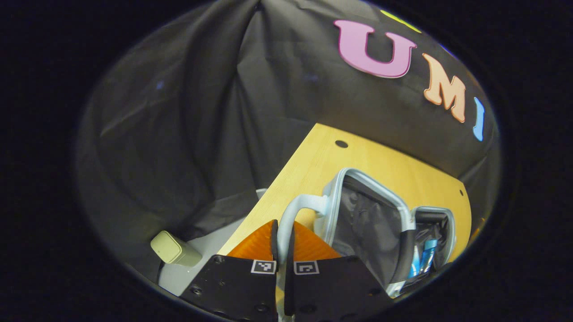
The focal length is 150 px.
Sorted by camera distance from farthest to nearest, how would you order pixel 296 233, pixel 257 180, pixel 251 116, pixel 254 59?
pixel 257 180 → pixel 251 116 → pixel 254 59 → pixel 296 233

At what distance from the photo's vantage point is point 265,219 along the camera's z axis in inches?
10.21

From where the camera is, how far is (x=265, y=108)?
25.14 inches

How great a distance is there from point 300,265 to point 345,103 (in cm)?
61.3

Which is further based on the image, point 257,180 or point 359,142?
point 257,180

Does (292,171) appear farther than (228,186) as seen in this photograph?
No

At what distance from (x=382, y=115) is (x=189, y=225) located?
3.709 ft

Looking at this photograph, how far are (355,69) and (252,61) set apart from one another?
0.44 metres

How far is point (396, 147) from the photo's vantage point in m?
0.52

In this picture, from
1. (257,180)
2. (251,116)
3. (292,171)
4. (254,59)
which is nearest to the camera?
(292,171)

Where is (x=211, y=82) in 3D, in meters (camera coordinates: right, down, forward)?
(-0.288, -0.354, 0.410)

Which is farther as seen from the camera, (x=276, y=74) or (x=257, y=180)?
(x=257, y=180)

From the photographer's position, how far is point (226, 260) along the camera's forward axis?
6.0 cm

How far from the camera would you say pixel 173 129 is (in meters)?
0.37

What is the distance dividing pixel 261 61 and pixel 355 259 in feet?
2.43

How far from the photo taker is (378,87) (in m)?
0.39

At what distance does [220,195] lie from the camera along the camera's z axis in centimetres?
72.0

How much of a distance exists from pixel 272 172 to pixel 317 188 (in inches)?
22.58

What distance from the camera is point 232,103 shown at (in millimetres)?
558

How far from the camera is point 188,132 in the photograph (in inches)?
17.33

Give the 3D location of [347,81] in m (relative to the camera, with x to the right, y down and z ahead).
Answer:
(0.240, -0.367, 0.435)

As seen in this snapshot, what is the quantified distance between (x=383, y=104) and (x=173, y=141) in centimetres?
81.6

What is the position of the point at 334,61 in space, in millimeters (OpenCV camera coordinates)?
(186, -452, 394)
